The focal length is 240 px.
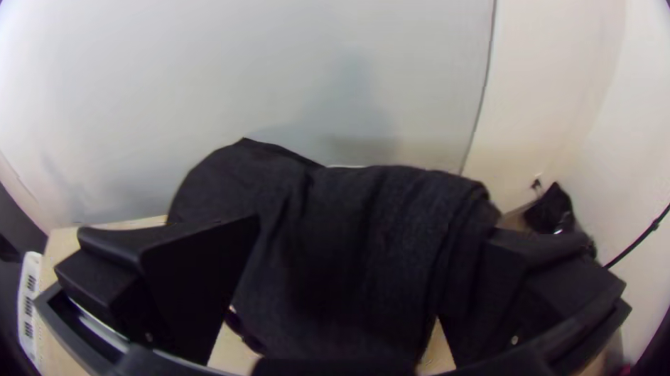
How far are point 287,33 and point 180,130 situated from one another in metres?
0.295

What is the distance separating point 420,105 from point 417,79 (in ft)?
0.208

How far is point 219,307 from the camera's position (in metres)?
0.074

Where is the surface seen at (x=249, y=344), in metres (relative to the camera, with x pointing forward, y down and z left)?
(0.214, 0.174, 0.092)

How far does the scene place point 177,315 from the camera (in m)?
0.052

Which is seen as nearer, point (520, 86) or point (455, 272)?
point (455, 272)

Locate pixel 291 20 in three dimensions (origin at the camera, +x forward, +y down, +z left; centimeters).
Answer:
(31.2, -25.9, 6.9)

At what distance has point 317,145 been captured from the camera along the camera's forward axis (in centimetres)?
51.9

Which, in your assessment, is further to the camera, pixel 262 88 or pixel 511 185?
pixel 511 185

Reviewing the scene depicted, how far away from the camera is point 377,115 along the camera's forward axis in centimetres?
48.6

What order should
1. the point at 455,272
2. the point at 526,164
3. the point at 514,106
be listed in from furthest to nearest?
the point at 526,164, the point at 514,106, the point at 455,272

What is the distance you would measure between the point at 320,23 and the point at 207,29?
18.8cm

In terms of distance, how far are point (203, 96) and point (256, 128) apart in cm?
12.6

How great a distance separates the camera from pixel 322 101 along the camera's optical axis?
0.441 m

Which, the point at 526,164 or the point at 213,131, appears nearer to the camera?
the point at 213,131

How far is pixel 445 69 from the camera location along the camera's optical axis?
0.418 meters

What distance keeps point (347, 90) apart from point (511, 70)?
0.389 meters

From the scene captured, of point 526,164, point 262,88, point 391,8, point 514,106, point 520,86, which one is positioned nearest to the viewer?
point 391,8

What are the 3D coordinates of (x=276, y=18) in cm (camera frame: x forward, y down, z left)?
(30.5, -26.1, 9.2)

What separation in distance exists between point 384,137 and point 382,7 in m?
0.285

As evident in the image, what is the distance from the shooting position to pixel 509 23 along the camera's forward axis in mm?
307

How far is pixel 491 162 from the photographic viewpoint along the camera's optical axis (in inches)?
25.45

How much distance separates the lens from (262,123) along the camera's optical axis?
0.454 metres
